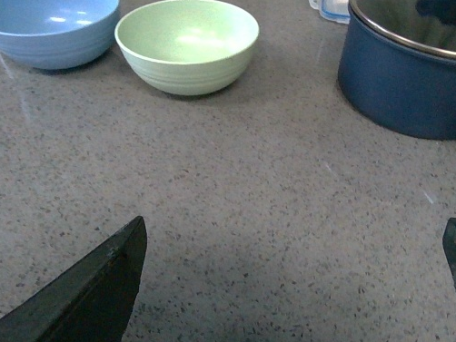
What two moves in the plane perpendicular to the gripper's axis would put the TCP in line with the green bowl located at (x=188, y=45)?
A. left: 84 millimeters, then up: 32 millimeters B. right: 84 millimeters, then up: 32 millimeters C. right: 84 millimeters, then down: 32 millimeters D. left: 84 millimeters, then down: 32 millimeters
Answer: D.
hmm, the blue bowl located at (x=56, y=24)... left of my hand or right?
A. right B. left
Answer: B.
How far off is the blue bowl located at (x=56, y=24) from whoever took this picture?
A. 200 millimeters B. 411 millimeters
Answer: B.
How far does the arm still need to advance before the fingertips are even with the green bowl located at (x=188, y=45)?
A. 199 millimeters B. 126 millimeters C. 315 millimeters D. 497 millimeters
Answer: C.
